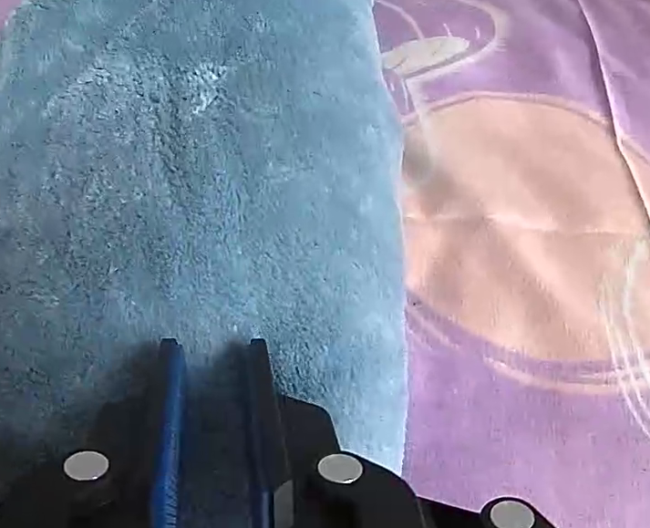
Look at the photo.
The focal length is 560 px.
does the spot at pixel 613,520 sit closer to the lens than the spot at pixel 128,28 does
A: Yes B: No
A: Yes
Along the viewing direction, how far away is the blue garment at pixel 177,147?
A: 0.070 m B: 0.270 m C: 0.138 m
C: 0.138 m
what is distance between the blue garment at pixel 177,147 and the spot at pixel 450,21
A: 0.149 m B: 0.336 m C: 0.224 m D: 0.505 m
C: 0.224 m
Estimate how far the spot at pixel 117,184 lies from the spot at pixel 559,506 in the physical scene.
A: 0.270 m B: 0.149 m
B: 0.149 m
Report the point-to-point distance between the spot at pixel 128,28 and the spot at pixel 177,342.
A: 0.103 m B: 0.045 m C: 0.030 m D: 0.068 m
A: 0.103 m
Out of the spot at pixel 559,506 and the spot at pixel 177,342, which one is the farther away?
A: the spot at pixel 177,342 B: the spot at pixel 559,506
B: the spot at pixel 559,506
how far away is the spot at pixel 117,184 from the camera in this shot
A: 0.136 m B: 0.094 m
A: 0.136 m
